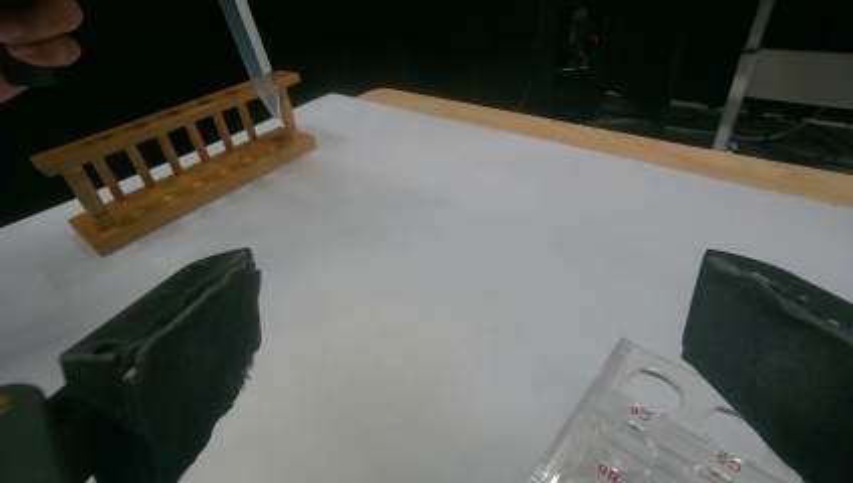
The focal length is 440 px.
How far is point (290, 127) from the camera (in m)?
0.494
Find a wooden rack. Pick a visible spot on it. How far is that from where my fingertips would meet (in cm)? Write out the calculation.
Where the fingertips would meet: pixel (460, 266), depth ≈ 11.2 cm
Wooden rack: pixel (117, 220), depth ≈ 38.9 cm
Ahead = object depth − fingertip depth = 38.9 − 11.2 = 27.7 cm
Right of the fingertips ≈ -28.5 cm
Down from the fingertips ≈ -2.5 cm
Total distance = √(ahead² + right² + down²) = √(27.7² + (-28.5)² + (-2.5)²) = 39.8 cm
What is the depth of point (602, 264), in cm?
30.1
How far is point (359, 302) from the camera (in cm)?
29.5
